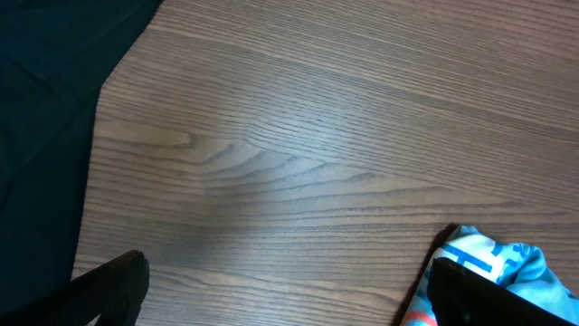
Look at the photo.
**Left or right of the claw is the blue cloth at pixel (509, 263)?**
Right

**The gripper needs to line up with the black garment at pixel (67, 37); what side-to-side move does that take?**
18.5 cm left

**What's the depth of the blue cloth at pixel (509, 263) in this frame?**
29.5 cm

**I want to know how far the black garment is from the camera.**
24.1 cm

**From what the wrist cam shows, up or down to be dead-on the black garment?**
Up

